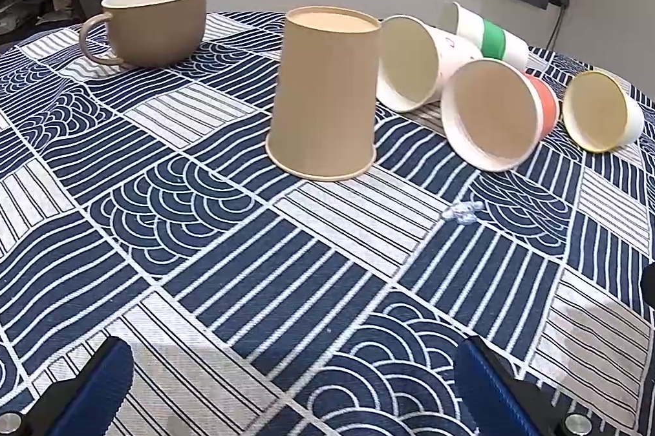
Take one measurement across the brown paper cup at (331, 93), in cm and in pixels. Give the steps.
Actual span ≈ 5.4 cm
Edge pixels: (277, 91), (375, 95)
Span in pixels = √((375 - 277)² + (95 - 91)²) = 98 px
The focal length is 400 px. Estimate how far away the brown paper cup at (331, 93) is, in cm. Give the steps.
Distance = focal length × actual span / span in pixels = 400 × 5.4 / 98 = 22.0 cm
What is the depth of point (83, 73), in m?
0.324
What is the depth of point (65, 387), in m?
0.077
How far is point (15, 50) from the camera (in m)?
0.396
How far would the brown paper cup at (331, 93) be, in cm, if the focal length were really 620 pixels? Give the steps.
Distance = focal length × actual span / span in pixels = 620 × 5.4 / 98 = 34.2 cm
